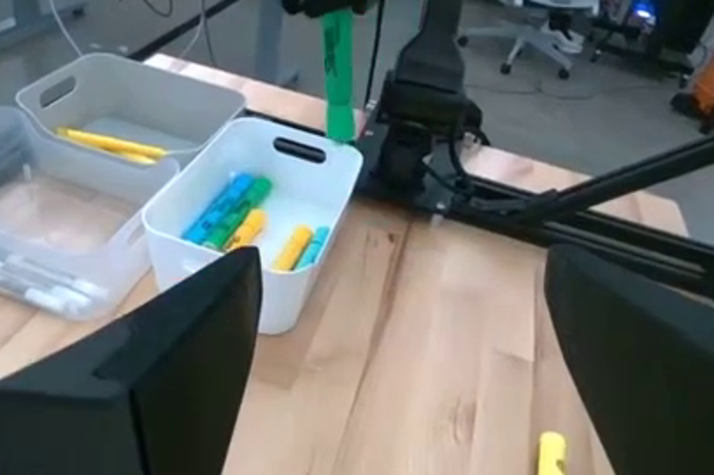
Operator: Exercise: find the lateral displacement from the fingertips to the green highlighter @ (x=337, y=41). (in m)
Robot: left by 0.021
Operator: The barrel @ (x=339, y=77): left or right of the hand?
Robot: left
Operator: In the image seen by the wrist camera, must the arm shift upward or downward to aim at the green highlighter @ (x=337, y=41)?
Robot: up
Operator: By how much should the gripper move forward to bring its tips level with the barrel @ (x=339, y=77), in m? Just the number.
Robot: 0.209
Operator: Depth to the green highlighter @ (x=337, y=41), please. (in m) Just the number.
Robot: 0.303
